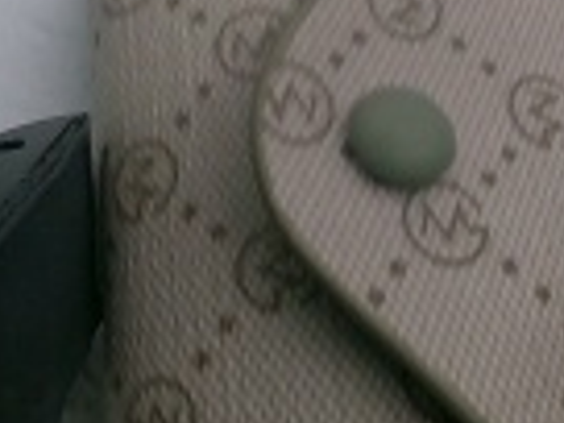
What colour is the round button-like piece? Dull grey-green
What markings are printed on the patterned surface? It has circled letter-like symbols with small dark dots running between them.
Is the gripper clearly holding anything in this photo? No, nothing is clearly seen being held by a gripper.
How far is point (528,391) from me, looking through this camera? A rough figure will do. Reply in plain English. Estimated at 3 inches.
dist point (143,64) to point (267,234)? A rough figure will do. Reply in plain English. I get 1 inch.
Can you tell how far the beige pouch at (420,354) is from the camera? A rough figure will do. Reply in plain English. 3 inches, roughly.
